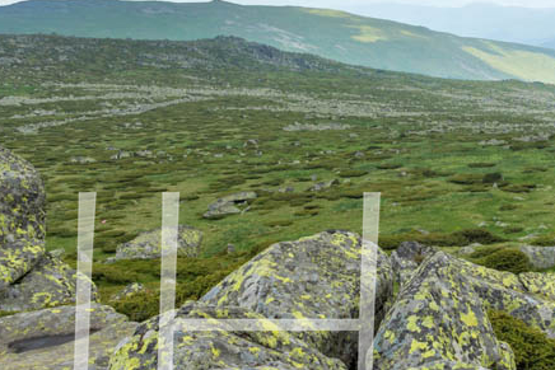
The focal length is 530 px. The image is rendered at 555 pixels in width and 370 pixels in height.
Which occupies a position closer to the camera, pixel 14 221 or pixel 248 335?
pixel 248 335

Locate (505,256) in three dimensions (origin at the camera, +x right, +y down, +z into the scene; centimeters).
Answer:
(1282, 405, 2778)

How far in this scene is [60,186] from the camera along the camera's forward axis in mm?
78481

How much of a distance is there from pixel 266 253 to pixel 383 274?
3106 millimetres

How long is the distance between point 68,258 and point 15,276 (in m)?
24.5

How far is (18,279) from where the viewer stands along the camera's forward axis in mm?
16766

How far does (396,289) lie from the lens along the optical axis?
14.3 metres

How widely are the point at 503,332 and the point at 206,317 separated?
7.62 metres

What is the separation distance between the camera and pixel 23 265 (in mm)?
17025

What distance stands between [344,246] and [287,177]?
6211 cm

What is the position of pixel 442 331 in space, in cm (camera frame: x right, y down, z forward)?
(313, 277, 961)

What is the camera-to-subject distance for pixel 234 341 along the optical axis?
7722 mm

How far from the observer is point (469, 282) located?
12.2 m

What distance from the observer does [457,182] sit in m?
62.1

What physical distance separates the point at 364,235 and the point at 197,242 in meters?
32.2

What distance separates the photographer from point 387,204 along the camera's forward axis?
5391 cm

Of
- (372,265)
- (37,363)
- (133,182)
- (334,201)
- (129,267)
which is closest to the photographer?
(37,363)

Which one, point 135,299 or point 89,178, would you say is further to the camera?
point 89,178

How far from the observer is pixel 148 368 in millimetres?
7279

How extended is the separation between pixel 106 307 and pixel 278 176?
62421 millimetres

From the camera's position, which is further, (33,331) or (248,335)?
(33,331)

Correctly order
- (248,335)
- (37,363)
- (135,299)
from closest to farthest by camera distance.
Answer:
(248,335), (37,363), (135,299)

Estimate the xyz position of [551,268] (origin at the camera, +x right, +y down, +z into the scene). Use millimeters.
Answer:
(15991, 4972, 28420)
